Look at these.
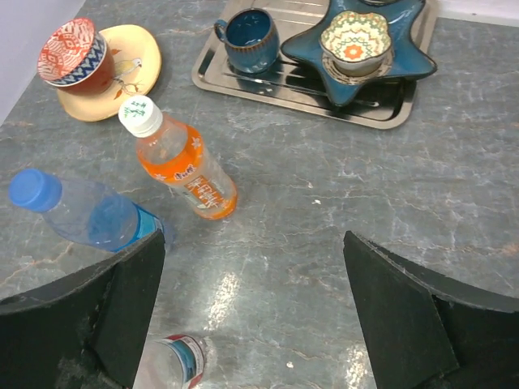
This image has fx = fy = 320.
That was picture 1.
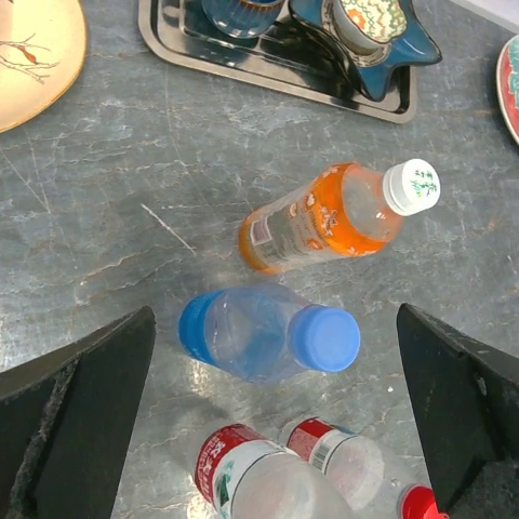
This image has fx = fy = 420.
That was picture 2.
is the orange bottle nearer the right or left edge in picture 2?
Right
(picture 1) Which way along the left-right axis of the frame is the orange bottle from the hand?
Left
